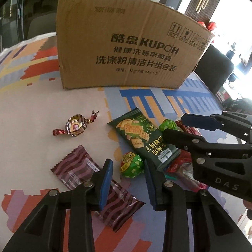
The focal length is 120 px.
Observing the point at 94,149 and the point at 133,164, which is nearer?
the point at 133,164

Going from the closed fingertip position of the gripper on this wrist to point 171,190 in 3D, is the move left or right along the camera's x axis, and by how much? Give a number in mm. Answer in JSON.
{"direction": "right", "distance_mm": 28}

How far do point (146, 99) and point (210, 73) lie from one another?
0.605m

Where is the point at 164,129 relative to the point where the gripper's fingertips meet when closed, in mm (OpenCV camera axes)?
(47, -37, 19)

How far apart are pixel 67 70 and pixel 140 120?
123 mm

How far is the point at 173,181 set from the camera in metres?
0.129

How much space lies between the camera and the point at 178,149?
13.6cm

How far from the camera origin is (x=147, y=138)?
137 mm

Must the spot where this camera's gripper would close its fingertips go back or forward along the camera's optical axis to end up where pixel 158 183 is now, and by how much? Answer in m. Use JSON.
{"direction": "back", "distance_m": 0.050}

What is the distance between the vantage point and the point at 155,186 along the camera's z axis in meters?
0.076

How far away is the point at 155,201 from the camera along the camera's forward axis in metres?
0.063

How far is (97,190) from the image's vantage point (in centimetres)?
7.1

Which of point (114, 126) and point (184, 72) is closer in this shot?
point (114, 126)

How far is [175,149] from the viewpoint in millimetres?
135

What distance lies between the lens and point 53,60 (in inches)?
8.46

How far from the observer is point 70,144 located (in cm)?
13.0

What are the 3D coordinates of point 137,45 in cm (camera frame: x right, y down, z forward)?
(1.4, -10.6, 13.1)

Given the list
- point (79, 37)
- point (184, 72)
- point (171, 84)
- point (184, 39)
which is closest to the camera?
point (79, 37)

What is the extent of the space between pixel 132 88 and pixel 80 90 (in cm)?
8.9

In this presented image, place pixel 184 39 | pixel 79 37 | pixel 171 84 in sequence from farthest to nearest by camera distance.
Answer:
pixel 171 84
pixel 184 39
pixel 79 37

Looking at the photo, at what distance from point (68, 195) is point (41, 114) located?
12.7 cm

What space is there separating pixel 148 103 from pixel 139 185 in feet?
0.416

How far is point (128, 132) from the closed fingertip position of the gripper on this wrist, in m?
0.035

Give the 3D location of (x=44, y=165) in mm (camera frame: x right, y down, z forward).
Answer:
(-94, 44, 109)

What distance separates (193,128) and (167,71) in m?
0.106

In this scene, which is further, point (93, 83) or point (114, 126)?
point (93, 83)

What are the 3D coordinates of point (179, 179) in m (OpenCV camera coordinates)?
(0.068, 0.068, 0.131)
